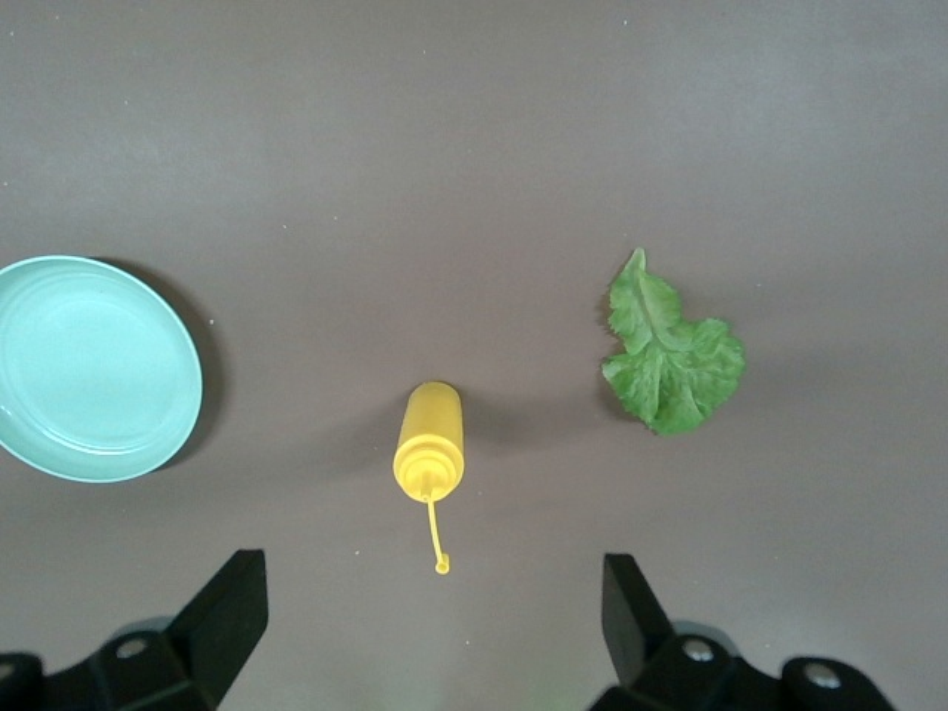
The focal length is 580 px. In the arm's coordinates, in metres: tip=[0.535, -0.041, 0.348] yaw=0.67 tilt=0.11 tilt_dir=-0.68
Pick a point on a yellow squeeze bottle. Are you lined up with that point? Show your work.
Yellow squeeze bottle: pixel (430, 455)
Spot straight below the gripper: (450, 336)
Gap right in the picture ≈ -0.013 m
Gap up in the picture ≈ -0.051 m
Picture right, in the arm's axes = (cos(yaw), sin(yaw)) = (cos(0.67), sin(0.67)) = (0.784, 0.621)
Picture up, in the arm's axes = (-sin(yaw), cos(yaw)) = (-0.621, 0.784)
Move = gap right × picture right + gap up × picture up = -0.013 × (0.784, 0.621) + (-0.051) × (-0.621, 0.784) = (0.021, -0.048) m
Goal = tip + move = (0.535, -0.041) + (0.021, -0.048) = (0.556, -0.089) m
Distance to move = √(0.021² + (-0.048)²) = 0.052 m
Lined up (within 0.02 m)? 0.052 ≥ 0.02, so no
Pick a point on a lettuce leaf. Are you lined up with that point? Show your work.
Lettuce leaf: pixel (679, 369)
Spot straight below the gripper: (450, 336)
Gap right in the picture ≈ 0.203 m
Gap up in the picture ≈ -0.033 m
Picture right, in the arm's axes = (cos(yaw), sin(yaw)) = (cos(0.67), sin(0.67)) = (0.784, 0.621)
Picture up, in the arm's axes = (-sin(yaw), cos(yaw)) = (-0.621, 0.784)
Move = gap right × picture right + gap up × picture up = 0.203 × (0.784, 0.621) + (-0.033) × (-0.621, 0.784) = (0.180, 0.100) m
Goal = tip + move = (0.535, -0.041) + (0.180, 0.100) = (0.715, 0.059) m
Distance to move = √(0.180² + 0.100²) = 0.206 m
Lined up (within 0.02 m)? 0.206 ≥ 0.02, so no
